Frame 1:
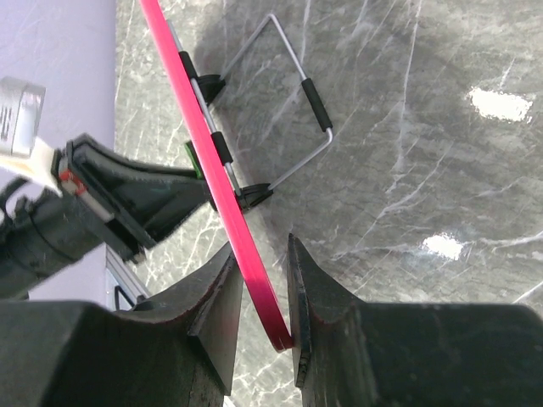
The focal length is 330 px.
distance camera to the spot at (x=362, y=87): 279 mm.
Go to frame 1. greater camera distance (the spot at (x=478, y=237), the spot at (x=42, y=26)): The spot at (x=42, y=26).
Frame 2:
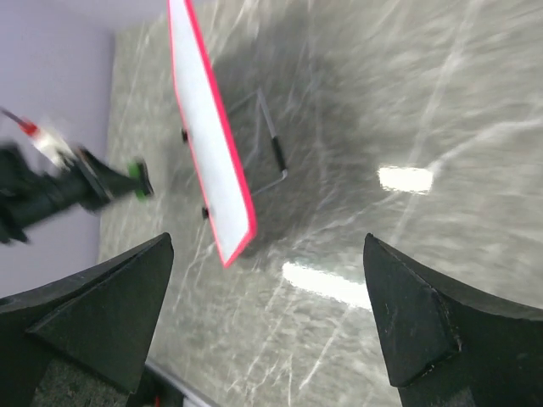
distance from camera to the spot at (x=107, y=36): 795 mm.
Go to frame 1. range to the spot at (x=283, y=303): 385 mm.
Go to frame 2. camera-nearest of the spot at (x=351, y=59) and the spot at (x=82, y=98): The spot at (x=351, y=59).
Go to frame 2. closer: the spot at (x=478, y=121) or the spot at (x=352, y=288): The spot at (x=478, y=121).
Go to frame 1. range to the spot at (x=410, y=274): 272 mm.
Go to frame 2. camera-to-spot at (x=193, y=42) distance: 329 mm.
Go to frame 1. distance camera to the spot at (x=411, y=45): 247 mm.
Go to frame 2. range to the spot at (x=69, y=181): 486 mm.
